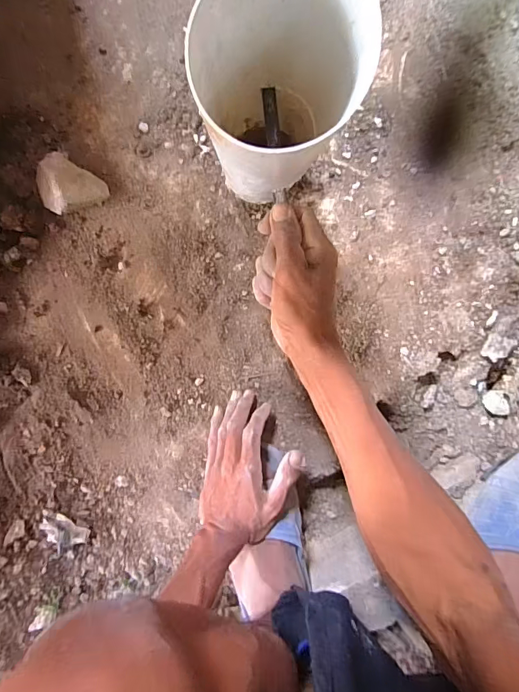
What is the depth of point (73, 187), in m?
0.486
